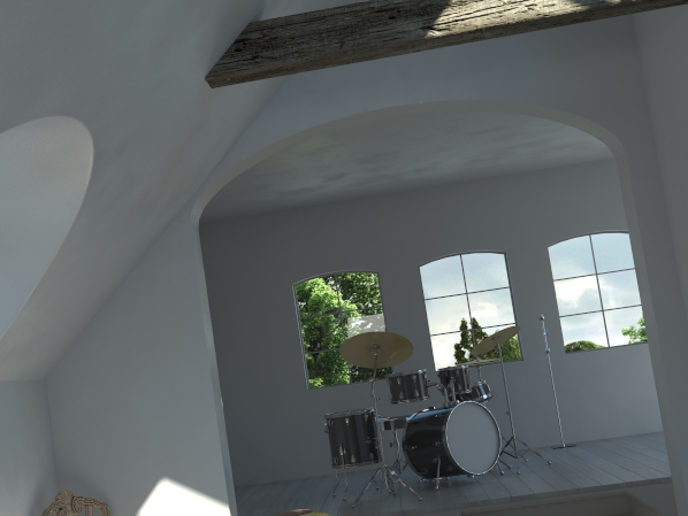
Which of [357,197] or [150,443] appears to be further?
[357,197]

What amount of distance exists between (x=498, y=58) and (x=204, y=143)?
1838 mm

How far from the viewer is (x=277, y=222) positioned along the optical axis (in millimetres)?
11336

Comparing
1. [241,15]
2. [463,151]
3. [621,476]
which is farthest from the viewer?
[463,151]

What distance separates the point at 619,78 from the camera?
6.09m

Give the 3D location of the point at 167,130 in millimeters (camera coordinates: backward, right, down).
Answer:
(-4968, -865, -626)

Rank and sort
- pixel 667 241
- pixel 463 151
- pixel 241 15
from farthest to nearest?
pixel 463 151, pixel 667 241, pixel 241 15

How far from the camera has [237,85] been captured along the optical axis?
5.44 m

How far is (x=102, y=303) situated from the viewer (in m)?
6.05

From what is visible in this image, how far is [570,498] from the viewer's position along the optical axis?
24.4 feet

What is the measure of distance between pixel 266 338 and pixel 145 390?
17.0 ft

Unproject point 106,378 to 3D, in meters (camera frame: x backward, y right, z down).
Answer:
(-6.06, -1.44, 0.73)

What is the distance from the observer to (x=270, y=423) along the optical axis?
11113mm

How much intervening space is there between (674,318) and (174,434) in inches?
117

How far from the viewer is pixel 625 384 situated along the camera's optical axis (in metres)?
11.0

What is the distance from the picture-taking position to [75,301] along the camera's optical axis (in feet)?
18.2

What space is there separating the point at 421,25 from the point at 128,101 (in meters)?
1.47

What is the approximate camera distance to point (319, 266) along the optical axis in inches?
443

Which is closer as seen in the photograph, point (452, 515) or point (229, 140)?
point (229, 140)

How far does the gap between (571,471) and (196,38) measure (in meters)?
5.55

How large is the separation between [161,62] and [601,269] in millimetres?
7786

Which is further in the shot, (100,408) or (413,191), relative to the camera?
(413,191)

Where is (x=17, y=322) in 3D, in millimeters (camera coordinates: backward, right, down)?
(-4977, -1627, 320)
